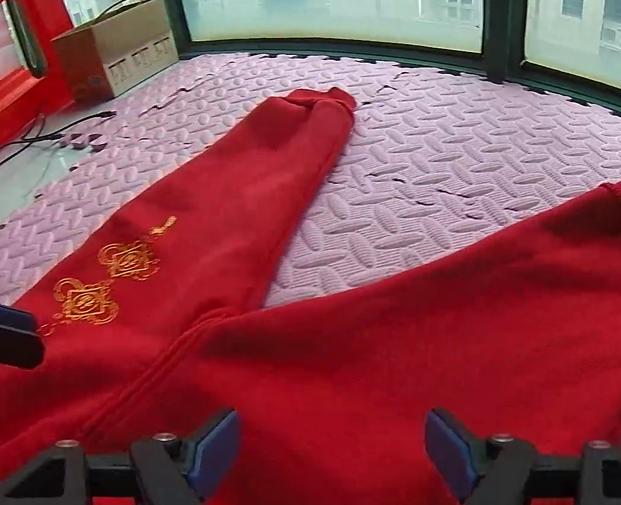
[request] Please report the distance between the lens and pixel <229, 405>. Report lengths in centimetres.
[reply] 19cm
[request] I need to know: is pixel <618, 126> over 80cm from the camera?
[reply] no
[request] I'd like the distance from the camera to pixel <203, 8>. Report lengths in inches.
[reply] 29in
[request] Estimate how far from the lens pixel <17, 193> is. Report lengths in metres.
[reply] 0.47m
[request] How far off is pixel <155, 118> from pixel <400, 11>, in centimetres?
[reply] 37cm
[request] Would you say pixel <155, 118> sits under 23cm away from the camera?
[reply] no
